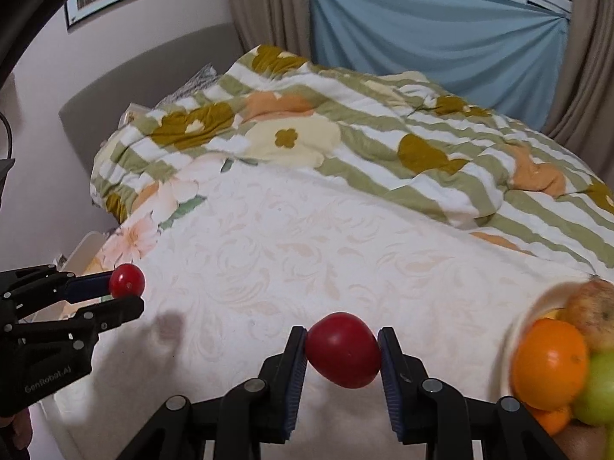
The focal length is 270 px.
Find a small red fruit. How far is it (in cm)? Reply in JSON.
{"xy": [341, 347], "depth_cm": 10.4}
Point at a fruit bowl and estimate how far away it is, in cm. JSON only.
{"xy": [554, 298], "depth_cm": 17.5}
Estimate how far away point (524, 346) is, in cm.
12.7
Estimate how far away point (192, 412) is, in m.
0.07
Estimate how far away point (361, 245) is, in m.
0.24
